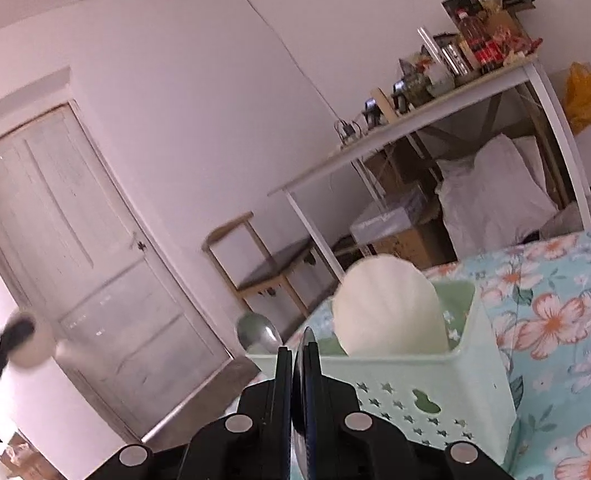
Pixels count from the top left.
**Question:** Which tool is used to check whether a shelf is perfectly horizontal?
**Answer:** A spirit level

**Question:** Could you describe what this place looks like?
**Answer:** The view is tilted and shows a room with pale walls, a closed door, a wooden chair and a white table crowded with jars and other odds and ends. Boxes and bags are stored under that table. Closer to the camera, a basket holding a rounded, cream-coloured object rests on a cloth printed with flowers.

**Question:** Compute the norm of the vector from the green basket located at column 421, row 396 to the door located at column 88, row 263.
**Answer:** In the real scene, the green basket located at column 421, row 396 and the door located at column 88, row 263 are separated by 6.2 ft, point to point.

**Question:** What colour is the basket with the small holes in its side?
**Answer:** Pale green

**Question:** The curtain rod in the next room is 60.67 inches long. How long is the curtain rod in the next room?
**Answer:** 60.67 inches

**Question:** The door located at column 88, row 263 vs the green basket located at column 421, row 396: is the first one nearer the camera?
**Answer:** no

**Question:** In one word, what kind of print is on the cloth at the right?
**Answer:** Floral

**Question:** Where along the depth axis is the surface at column 132, row 397, counting from the camera?
**Answer:** The camera sees the surface at column 132, row 397 at a depth of 5.2 ft.

